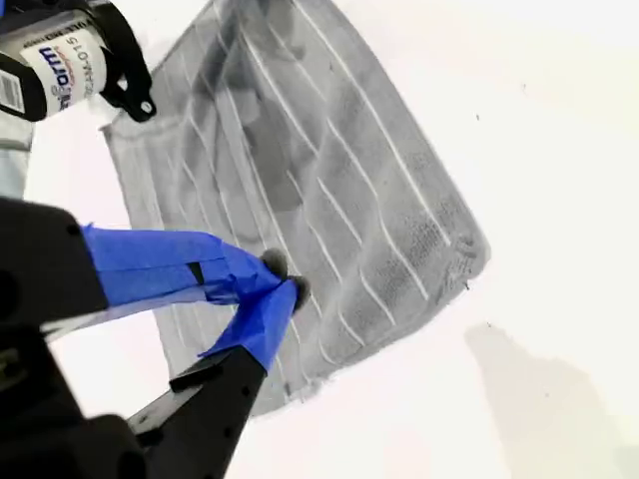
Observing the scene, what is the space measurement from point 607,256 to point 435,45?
0.136 m

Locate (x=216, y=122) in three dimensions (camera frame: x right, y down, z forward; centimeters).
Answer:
(-8.2, -8.9, 34.6)

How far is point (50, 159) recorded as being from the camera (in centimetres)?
56.4

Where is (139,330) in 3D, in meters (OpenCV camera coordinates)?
(-0.168, 0.084, 0.414)

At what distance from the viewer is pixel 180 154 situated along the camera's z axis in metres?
0.380

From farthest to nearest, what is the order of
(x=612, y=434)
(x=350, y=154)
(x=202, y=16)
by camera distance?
(x=202, y=16) > (x=350, y=154) > (x=612, y=434)

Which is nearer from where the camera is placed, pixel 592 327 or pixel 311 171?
pixel 592 327

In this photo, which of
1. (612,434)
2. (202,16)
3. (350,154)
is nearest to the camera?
(612,434)

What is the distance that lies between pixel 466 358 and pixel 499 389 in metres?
0.020

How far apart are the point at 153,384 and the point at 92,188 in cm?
22.6

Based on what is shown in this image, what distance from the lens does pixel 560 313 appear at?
20.1 cm

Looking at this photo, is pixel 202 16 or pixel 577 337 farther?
pixel 202 16

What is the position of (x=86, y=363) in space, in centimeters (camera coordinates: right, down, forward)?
(-24.9, 13.1, 47.8)

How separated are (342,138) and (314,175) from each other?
0.030 metres

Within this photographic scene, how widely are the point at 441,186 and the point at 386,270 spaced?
0.053 m

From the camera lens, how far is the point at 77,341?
0.493 meters

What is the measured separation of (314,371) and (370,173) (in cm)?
12.7

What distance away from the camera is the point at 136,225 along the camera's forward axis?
430 mm

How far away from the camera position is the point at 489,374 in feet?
0.718

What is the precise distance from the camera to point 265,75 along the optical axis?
0.309 m

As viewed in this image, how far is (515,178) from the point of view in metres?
0.215

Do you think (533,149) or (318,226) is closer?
(533,149)

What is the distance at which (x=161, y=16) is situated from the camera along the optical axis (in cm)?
40.1
